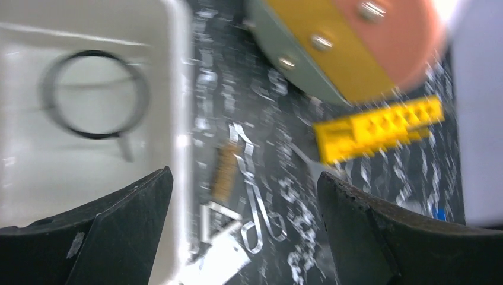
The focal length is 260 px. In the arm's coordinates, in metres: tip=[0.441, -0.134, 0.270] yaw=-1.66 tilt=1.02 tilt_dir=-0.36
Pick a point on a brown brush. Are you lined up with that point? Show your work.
Brown brush: pixel (231, 149)
Going straight down, the gripper lands at: (176, 169)
Gap right in the picture ≈ 0.081 m
Gap up in the picture ≈ 0.030 m
Picture right, in the arm's axes = (cos(yaw), sin(yaw)) = (cos(-1.66), sin(-1.66)) = (-0.089, -0.996)
Picture up, in the arm's axes = (-sin(yaw), cos(yaw)) = (0.996, -0.089)
Move = gap right * picture right + gap up * picture up = 0.081 * (-0.089, -0.996) + 0.030 * (0.996, -0.089) = (0.023, -0.083) m
Goal = tip + move = (0.441, -0.134) + (0.023, -0.083) = (0.464, -0.217) m
Length of the move = sqrt(0.023^2 + (-0.083)^2) = 0.086 m
Lined up (within 0.02 m)? 0.086 >= 0.02, so no
